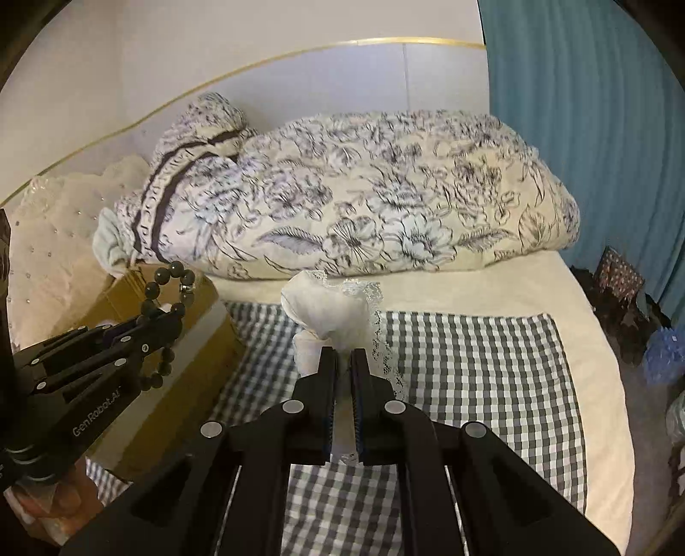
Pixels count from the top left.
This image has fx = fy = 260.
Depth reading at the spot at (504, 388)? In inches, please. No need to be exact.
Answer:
11 inches
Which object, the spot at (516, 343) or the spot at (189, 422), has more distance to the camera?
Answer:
the spot at (516, 343)
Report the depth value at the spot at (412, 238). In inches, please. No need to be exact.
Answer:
17 inches
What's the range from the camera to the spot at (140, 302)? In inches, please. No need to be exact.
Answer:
15 inches
